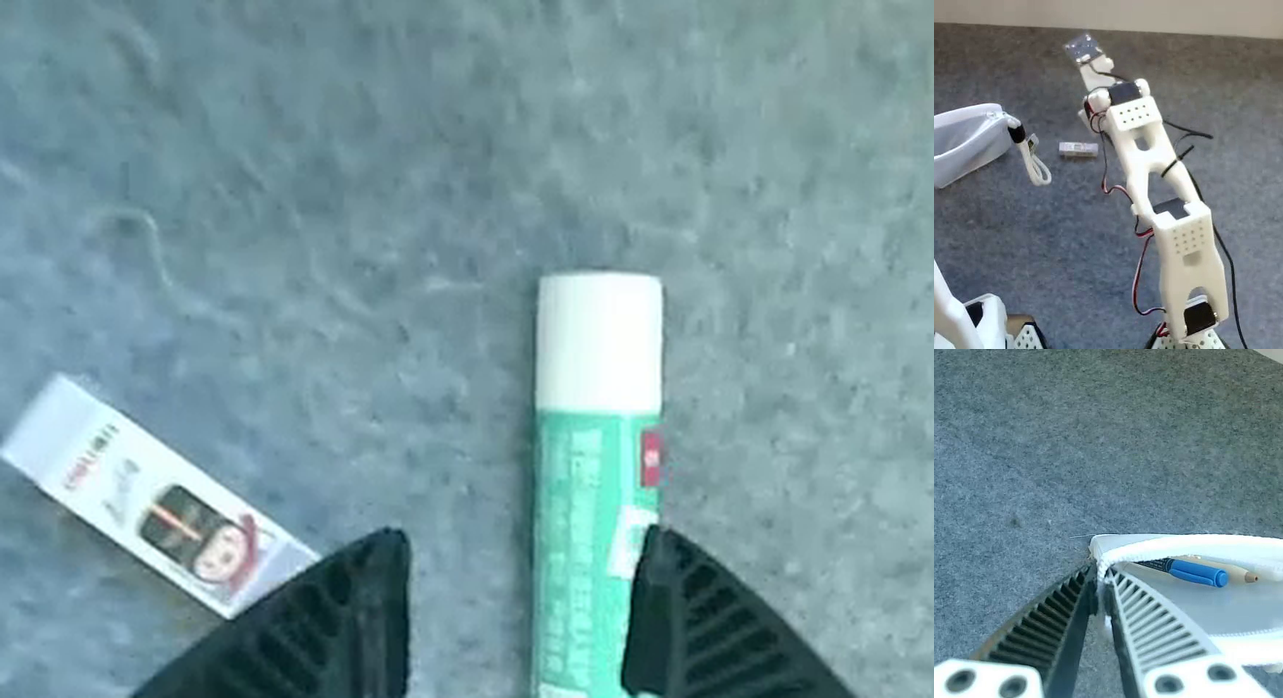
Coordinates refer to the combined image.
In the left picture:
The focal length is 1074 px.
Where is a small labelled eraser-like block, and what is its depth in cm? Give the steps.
Pixel: (158, 496)
Endpoints: (125, 546), (186, 459)
Size in the image = sqrt((186 - 125)^2 + (546 - 459)^2) = 106 px
Physical size ≈ 1.5 cm
Depth = focal length * physical size / size in the image = 1074 * 1.5 / 106 = 15.2 cm
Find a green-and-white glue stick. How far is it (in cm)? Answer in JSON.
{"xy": [593, 532], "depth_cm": 17.1}
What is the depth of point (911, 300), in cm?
19.0
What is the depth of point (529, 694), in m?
0.182
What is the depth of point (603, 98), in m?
0.186
